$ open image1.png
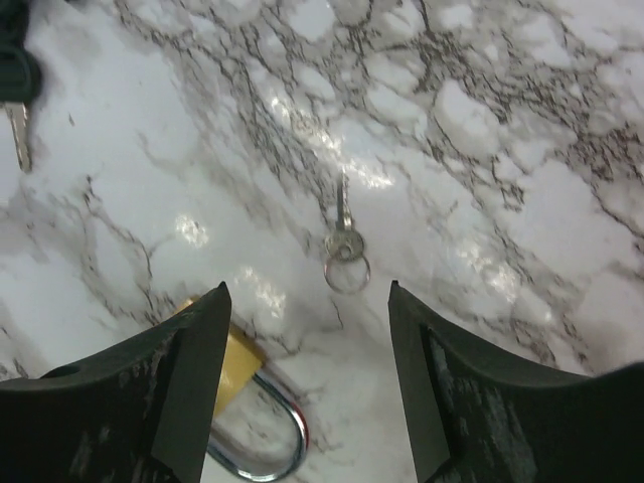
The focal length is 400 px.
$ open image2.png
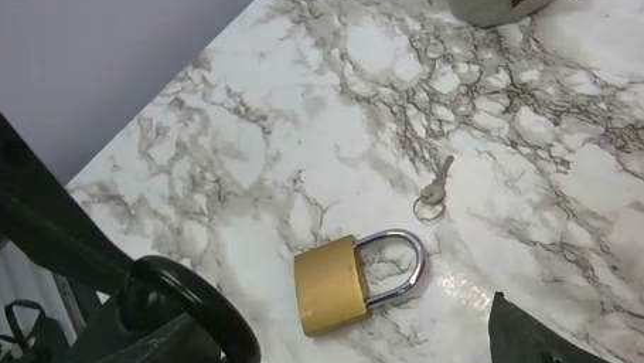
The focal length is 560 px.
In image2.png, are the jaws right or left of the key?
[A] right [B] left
B
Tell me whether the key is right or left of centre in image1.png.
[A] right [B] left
B
